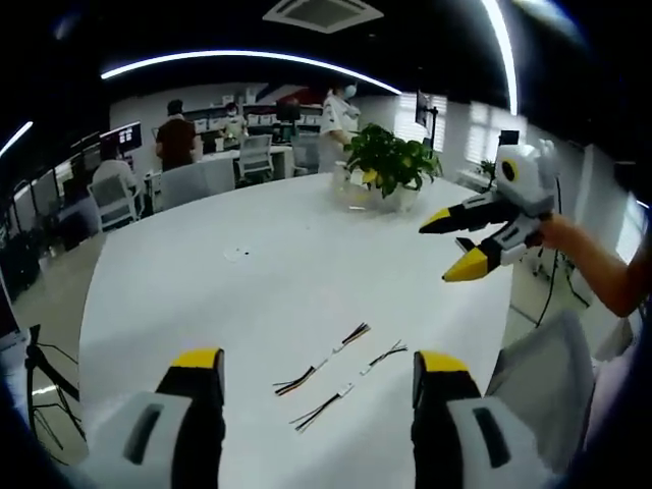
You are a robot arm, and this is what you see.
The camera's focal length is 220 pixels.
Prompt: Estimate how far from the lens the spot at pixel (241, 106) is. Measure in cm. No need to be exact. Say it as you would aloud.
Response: Four hundred thirty-eight centimetres.

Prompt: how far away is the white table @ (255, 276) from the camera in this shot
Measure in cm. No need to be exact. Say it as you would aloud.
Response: Forty-five centimetres.

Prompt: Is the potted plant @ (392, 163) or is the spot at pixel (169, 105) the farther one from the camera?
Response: The spot at pixel (169, 105).

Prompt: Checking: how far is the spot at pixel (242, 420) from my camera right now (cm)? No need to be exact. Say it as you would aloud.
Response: Twenty centimetres.

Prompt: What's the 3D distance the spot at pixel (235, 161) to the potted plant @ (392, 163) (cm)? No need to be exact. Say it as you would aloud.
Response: Two hundred eighty-seven centimetres.

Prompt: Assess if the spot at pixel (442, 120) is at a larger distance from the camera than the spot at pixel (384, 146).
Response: Yes.

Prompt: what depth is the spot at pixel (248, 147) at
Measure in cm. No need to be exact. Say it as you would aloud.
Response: Two hundred eighty-eight centimetres.

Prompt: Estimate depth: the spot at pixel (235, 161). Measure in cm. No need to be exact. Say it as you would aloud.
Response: Two hundred eighty-five centimetres.

